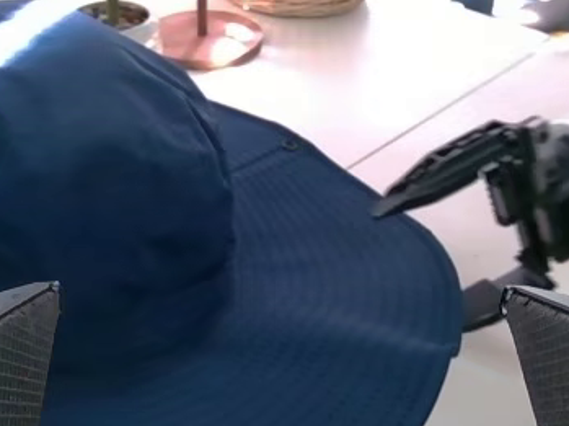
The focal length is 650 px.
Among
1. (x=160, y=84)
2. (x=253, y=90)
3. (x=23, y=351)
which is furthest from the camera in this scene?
(x=253, y=90)

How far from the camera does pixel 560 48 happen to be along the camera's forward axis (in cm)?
78.0

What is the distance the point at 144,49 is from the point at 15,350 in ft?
0.705

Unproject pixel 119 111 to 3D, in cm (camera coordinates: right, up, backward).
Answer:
(-6.1, 3.7, -23.5)

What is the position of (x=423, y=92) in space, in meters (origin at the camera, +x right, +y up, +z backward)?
(0.139, 0.122, -0.680)

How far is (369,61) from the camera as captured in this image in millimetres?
725

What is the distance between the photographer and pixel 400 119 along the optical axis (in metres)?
0.634

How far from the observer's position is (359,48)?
29.45 inches

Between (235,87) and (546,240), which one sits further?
(235,87)

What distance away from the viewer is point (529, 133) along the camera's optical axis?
324mm

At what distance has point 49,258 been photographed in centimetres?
20.7

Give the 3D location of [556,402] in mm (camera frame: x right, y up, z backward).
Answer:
(39, -27, -94)

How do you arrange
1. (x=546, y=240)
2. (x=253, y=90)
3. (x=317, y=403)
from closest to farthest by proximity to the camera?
1. (x=317, y=403)
2. (x=546, y=240)
3. (x=253, y=90)

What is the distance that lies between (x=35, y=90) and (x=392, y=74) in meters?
0.535

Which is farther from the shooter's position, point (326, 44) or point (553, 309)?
point (326, 44)

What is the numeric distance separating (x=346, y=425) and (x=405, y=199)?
15.3cm

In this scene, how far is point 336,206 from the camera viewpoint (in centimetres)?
32.3

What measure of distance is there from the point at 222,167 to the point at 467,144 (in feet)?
0.445

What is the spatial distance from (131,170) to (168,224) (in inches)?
0.95

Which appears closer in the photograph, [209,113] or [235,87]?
[209,113]

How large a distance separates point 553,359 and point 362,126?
0.536m

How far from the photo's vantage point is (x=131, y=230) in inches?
8.82

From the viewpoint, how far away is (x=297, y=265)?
277 millimetres
